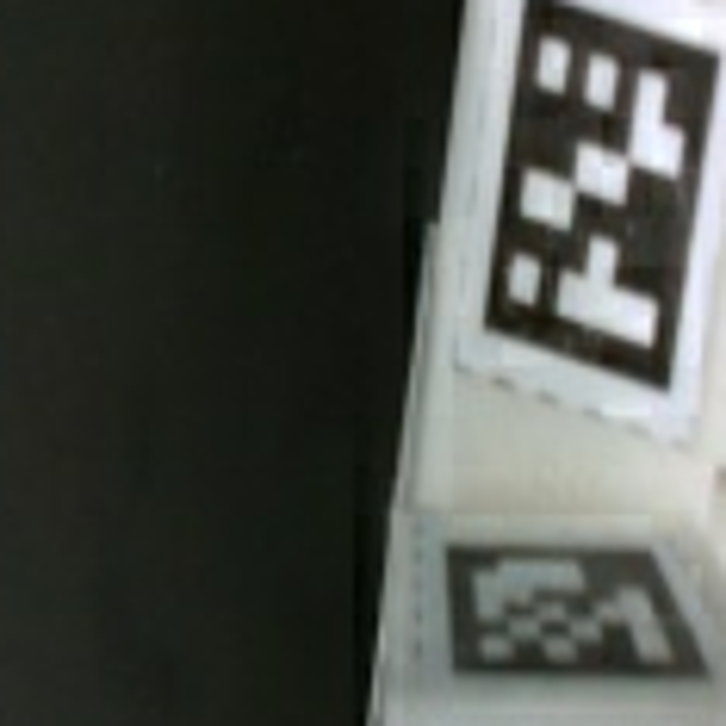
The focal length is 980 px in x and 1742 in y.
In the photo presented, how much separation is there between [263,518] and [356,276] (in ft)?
0.12

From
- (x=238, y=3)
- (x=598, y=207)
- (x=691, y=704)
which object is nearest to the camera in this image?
(x=691, y=704)

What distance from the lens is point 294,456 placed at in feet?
0.69

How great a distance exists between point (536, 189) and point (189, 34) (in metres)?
0.11

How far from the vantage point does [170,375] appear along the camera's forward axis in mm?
210

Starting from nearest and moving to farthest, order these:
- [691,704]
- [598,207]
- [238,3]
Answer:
[691,704] → [598,207] → [238,3]

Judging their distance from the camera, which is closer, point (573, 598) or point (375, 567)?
point (573, 598)

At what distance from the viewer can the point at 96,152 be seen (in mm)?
205

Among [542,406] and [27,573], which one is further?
[27,573]

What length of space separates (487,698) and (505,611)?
0.01 m

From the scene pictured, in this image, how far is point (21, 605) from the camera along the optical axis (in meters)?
0.22

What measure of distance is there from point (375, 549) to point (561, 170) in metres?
0.12

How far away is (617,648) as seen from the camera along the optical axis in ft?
0.27

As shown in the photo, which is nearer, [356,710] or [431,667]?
[431,667]

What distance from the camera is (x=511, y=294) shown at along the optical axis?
0.10 m

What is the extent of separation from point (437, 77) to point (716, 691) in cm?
13.2

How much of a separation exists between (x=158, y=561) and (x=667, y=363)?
0.14 metres

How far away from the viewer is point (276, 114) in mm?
201

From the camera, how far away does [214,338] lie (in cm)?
20.8

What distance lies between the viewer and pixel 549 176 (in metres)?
0.10

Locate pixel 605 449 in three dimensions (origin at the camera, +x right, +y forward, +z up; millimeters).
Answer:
(27, 106, -5)

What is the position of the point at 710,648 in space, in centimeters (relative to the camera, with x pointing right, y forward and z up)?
(2.9, 8.1, -1.3)

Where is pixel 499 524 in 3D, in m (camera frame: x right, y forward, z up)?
(0.014, 0.102, -0.010)
